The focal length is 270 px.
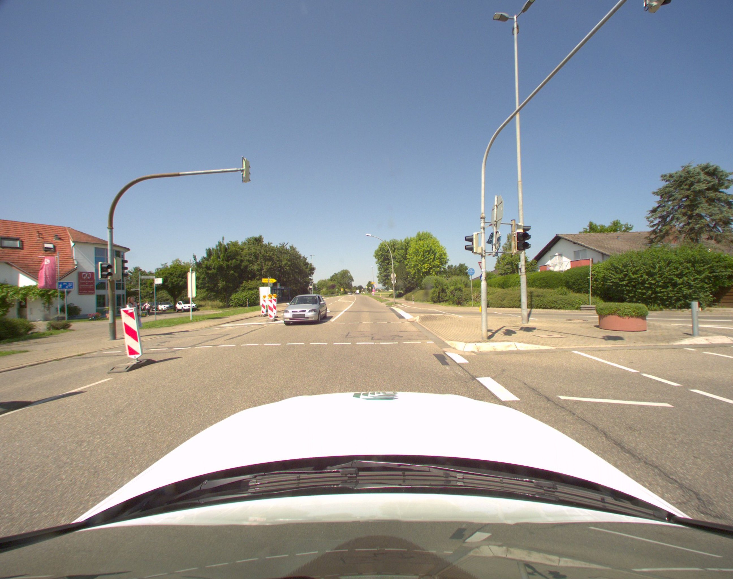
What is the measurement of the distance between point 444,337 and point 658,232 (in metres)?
19.2

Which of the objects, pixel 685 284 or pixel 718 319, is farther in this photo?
pixel 685 284

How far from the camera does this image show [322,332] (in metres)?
9.94

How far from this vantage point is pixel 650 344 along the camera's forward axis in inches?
271

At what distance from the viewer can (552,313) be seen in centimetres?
1505

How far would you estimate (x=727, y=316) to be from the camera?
11730 millimetres

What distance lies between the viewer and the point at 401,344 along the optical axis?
7610 mm

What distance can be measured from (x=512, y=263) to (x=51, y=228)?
52.6 metres

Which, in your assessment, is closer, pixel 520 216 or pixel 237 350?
pixel 237 350

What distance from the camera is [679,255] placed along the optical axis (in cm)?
1389

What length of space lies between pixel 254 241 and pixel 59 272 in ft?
81.3

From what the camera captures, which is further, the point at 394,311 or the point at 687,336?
the point at 394,311

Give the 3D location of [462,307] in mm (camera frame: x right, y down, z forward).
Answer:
(7057, 1507, 21304)

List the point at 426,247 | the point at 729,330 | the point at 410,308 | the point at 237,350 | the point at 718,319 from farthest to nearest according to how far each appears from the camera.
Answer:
1. the point at 426,247
2. the point at 410,308
3. the point at 718,319
4. the point at 729,330
5. the point at 237,350

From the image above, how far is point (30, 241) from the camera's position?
91.6ft

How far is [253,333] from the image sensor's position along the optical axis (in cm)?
1025

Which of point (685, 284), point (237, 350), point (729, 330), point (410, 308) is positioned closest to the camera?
point (237, 350)

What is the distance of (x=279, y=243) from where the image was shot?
189ft

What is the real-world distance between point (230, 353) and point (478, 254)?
7.15 meters

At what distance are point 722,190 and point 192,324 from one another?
1210 inches

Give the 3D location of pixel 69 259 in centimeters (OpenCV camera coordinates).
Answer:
(-3163, -292, 2873)

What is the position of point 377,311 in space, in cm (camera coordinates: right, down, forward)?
(40, 171, 2004)

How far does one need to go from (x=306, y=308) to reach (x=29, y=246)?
34.8 m
